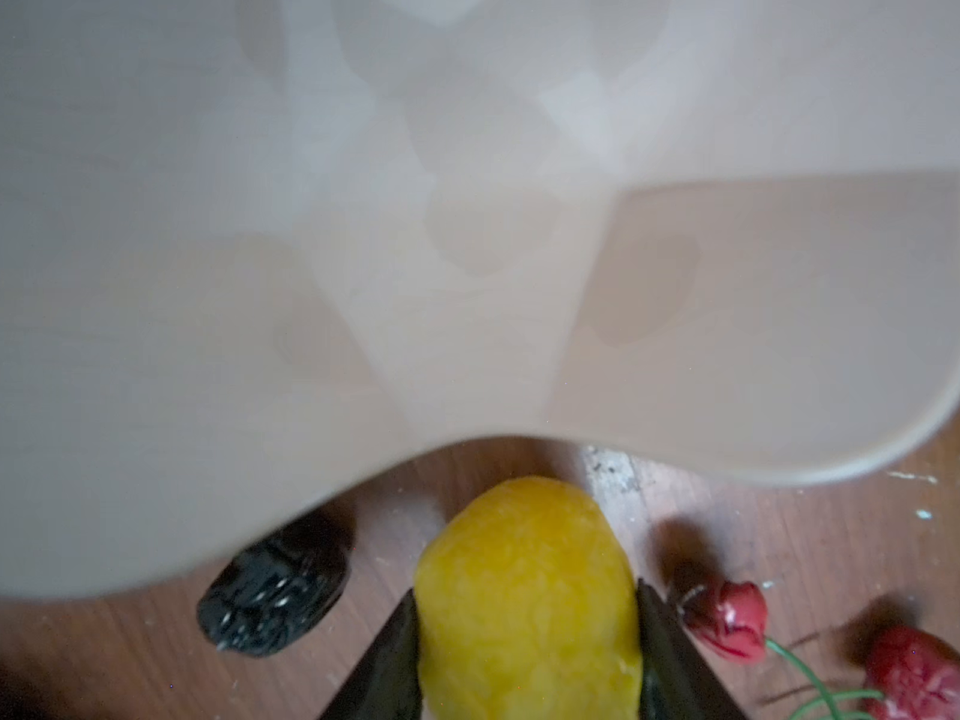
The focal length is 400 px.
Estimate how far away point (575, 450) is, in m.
0.120
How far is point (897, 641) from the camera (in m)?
0.134
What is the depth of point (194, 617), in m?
0.122
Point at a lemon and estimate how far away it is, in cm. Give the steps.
Position in the image: (524, 581)
Endpoints: (415, 598), (634, 598)
Size in the image = 634 - 415 = 219 px
Actual size ≈ 4.4 cm
Distance from the camera = focal length * actual size / size in the image = 400 * 4.4 / 219 = 8.0 cm
